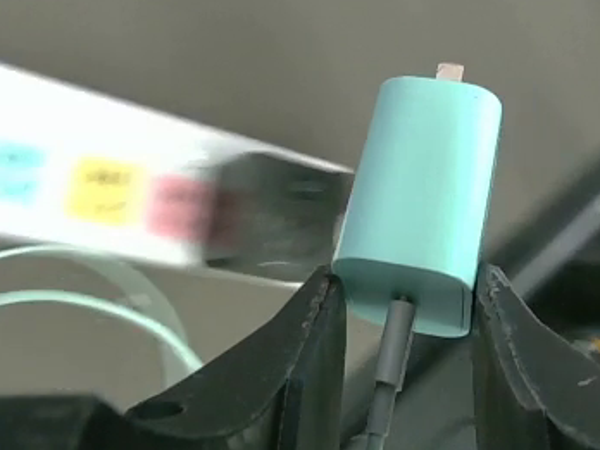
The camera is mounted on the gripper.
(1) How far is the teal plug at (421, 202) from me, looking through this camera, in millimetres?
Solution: I'd estimate 124 mm.
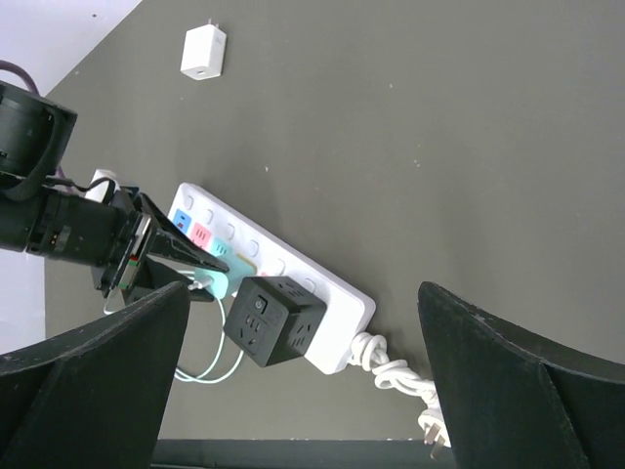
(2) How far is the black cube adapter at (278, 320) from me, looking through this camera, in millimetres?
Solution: I'd estimate 317 mm.
